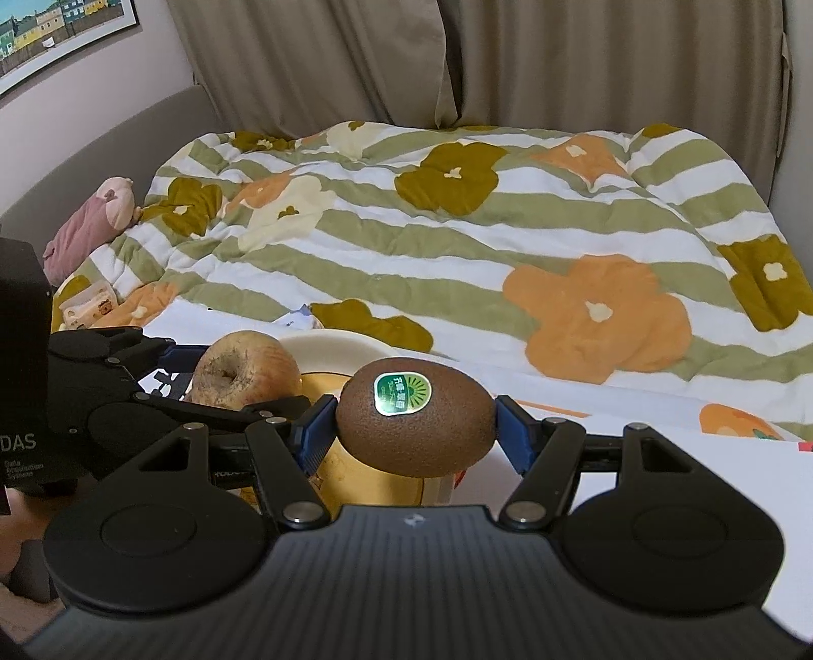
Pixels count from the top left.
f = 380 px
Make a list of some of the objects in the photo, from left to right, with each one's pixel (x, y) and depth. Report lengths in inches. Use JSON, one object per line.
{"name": "yellow white plate", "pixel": [326, 359], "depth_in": 10.3}
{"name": "beige curtain", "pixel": [552, 46], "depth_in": 32.4}
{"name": "striped floral blanket", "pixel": [648, 260], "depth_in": 20.2}

